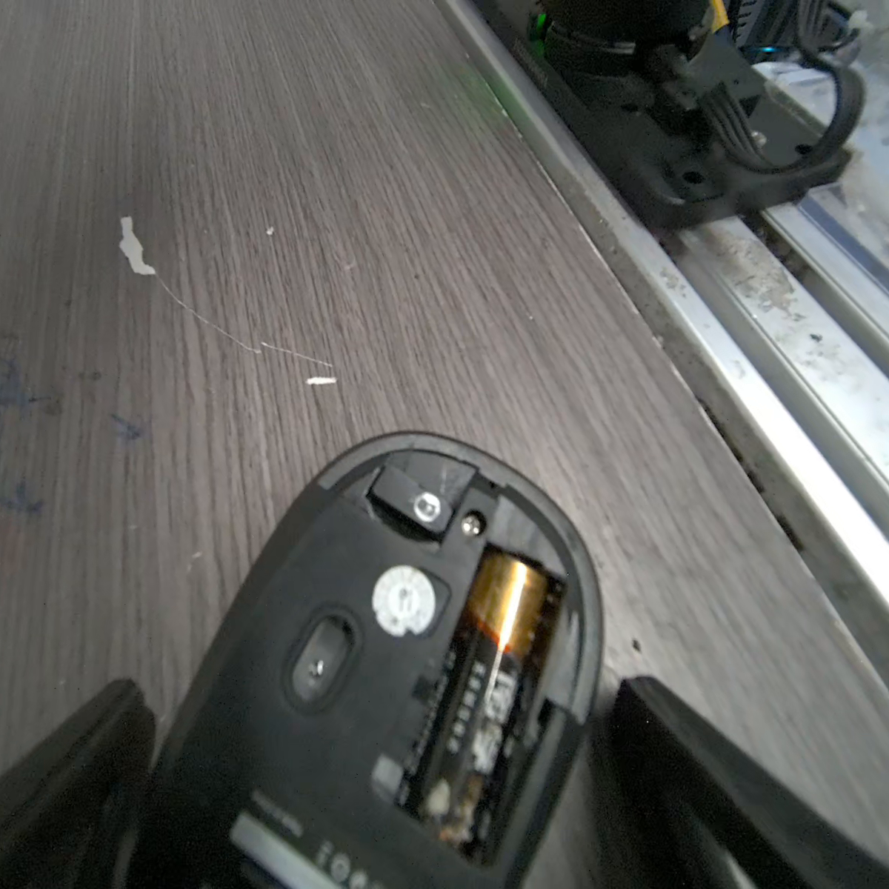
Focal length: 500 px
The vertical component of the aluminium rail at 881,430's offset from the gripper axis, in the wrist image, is 3.1 cm up.
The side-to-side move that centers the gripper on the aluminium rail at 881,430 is 12.6 cm right.
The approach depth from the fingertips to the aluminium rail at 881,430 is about 4.8 cm.
